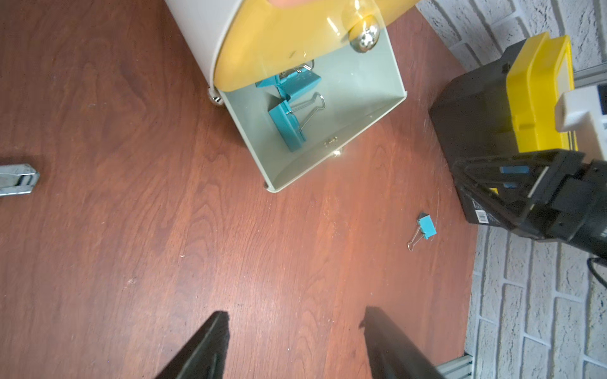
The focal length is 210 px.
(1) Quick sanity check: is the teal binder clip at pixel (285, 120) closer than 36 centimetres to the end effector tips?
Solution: Yes.
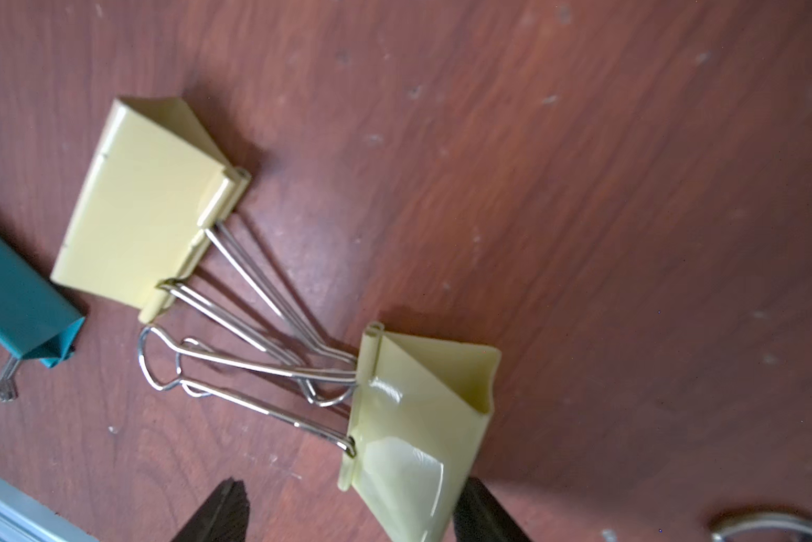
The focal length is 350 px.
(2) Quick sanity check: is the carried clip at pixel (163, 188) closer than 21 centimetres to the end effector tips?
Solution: Yes.
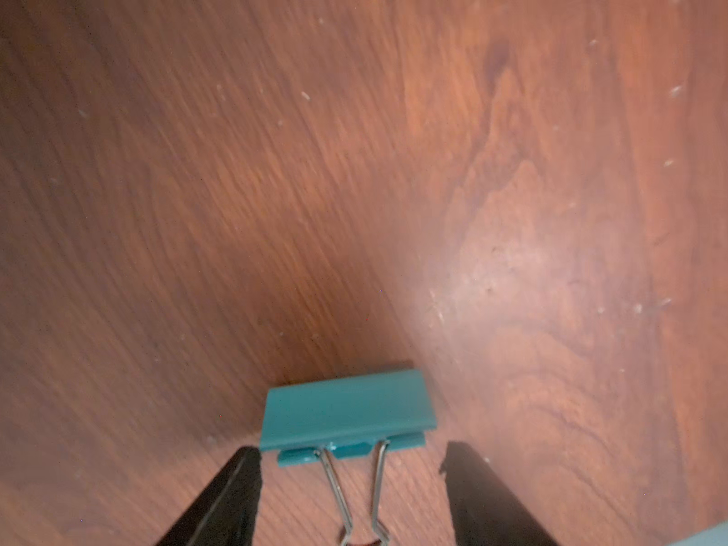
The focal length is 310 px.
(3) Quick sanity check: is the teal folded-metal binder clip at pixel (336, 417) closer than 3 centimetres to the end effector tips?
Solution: Yes.
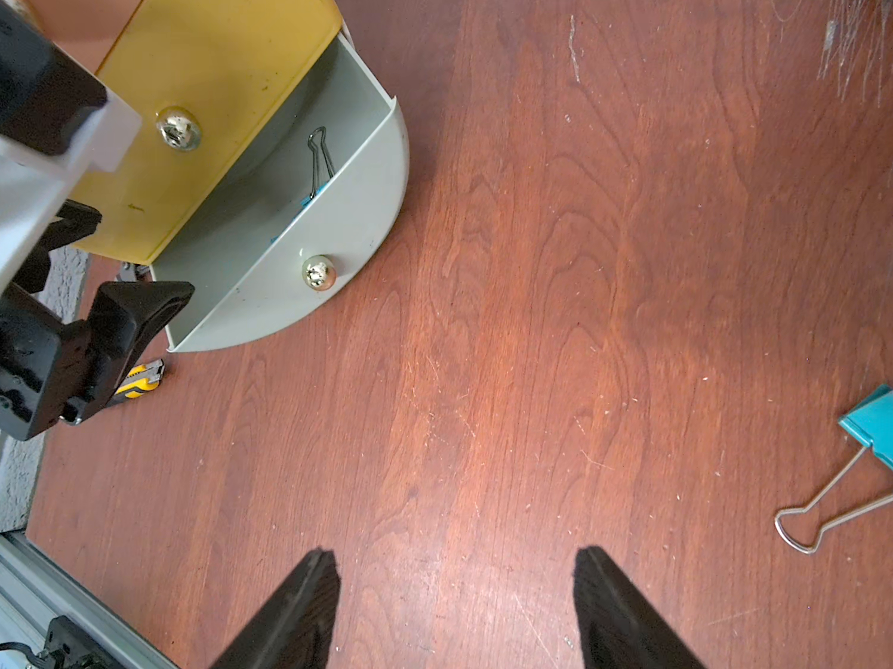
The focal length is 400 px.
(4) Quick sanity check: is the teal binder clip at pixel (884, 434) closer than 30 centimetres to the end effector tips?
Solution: Yes.
